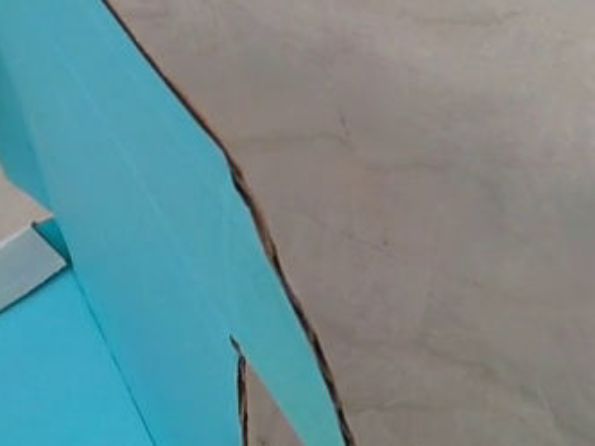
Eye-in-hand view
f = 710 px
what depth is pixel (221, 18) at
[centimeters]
~51.3 cm

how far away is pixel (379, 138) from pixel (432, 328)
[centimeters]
~12.9 cm

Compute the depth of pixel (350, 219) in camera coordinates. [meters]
~0.367 m

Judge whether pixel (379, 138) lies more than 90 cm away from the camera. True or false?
false

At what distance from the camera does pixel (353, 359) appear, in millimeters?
~313 mm

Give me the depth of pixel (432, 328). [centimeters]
~31.7 cm

